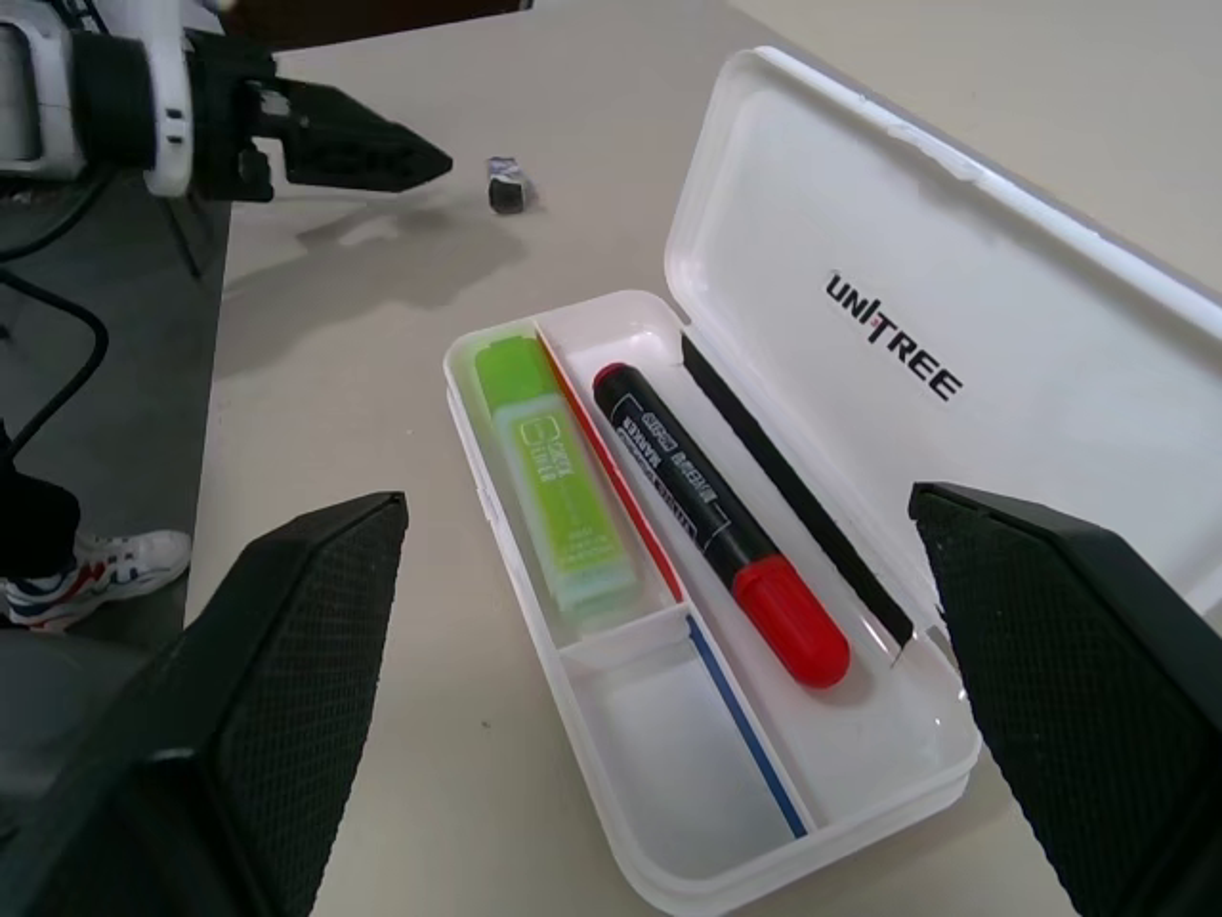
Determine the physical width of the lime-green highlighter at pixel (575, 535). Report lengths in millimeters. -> 23 mm
